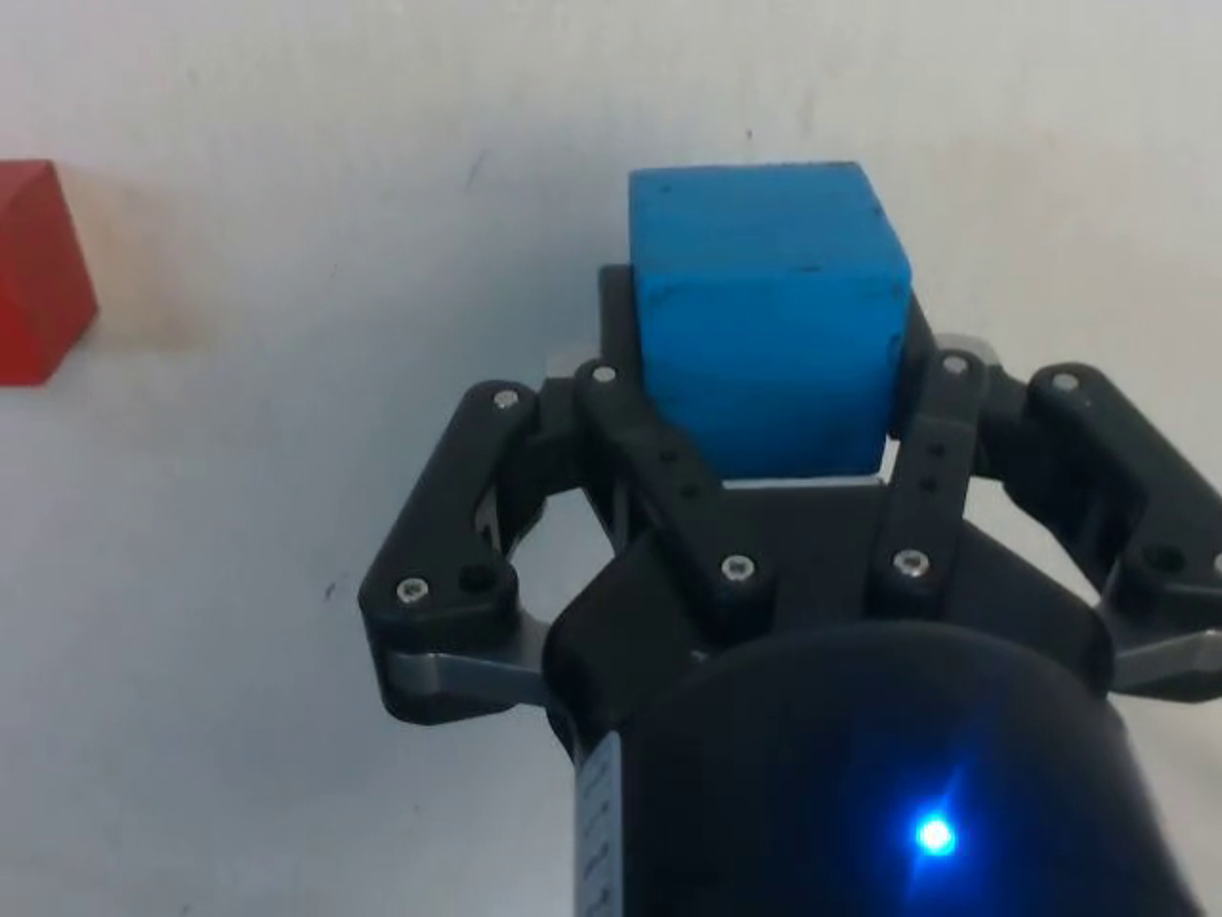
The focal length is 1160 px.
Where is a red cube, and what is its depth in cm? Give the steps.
Location: (48, 304)
Edges: (48, 163), (48, 377)
Span in the image = 377 - 163 = 214 px
True span ≈ 6.4 cm
Depth = focal length * true span / span in the image = 1160 * 6.4 / 214 = 34.7 cm
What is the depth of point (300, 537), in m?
0.426
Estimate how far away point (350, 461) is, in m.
0.408
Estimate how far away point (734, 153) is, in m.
0.351
